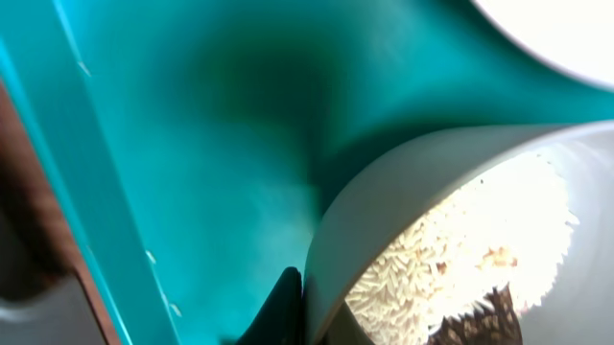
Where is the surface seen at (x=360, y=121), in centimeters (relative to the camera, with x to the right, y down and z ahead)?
(2.0, -1.8, 11.1)

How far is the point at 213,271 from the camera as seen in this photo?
0.445ft

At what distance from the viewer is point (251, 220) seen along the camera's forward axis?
4.97 inches

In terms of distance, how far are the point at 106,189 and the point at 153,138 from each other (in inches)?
1.14

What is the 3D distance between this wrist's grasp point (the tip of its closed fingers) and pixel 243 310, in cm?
6.3

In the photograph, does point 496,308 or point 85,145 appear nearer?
point 85,145

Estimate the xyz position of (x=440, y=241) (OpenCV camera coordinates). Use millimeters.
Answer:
(56, 28, 126)

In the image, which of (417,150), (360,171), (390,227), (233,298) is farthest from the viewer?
(233,298)

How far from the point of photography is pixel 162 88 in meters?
0.109

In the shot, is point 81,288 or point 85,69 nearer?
point 85,69

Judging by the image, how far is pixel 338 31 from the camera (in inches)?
3.97

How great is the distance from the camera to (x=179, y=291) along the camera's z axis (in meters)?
0.140

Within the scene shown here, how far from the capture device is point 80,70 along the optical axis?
108mm

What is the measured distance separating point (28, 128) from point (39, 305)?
0.076 meters

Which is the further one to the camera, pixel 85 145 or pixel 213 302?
pixel 213 302

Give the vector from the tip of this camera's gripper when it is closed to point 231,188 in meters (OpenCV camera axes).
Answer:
(-0.028, -0.028, 0.027)

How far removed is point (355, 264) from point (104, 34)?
108 millimetres

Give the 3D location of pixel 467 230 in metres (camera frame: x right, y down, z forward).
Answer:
(0.067, 0.024, 0.126)

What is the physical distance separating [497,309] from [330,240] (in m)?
0.098

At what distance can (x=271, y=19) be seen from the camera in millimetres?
100

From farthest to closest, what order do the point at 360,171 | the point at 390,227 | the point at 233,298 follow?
the point at 233,298 → the point at 360,171 → the point at 390,227

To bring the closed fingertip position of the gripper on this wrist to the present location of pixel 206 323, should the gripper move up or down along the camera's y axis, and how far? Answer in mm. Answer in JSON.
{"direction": "down", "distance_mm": 37}

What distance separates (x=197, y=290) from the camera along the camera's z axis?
0.140 meters

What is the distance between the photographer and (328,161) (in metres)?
0.117

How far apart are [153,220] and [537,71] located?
15.2cm

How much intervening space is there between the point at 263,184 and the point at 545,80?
0.343 feet

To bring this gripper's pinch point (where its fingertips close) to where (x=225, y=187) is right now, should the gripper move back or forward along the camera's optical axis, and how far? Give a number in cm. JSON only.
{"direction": "forward", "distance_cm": 2.6}
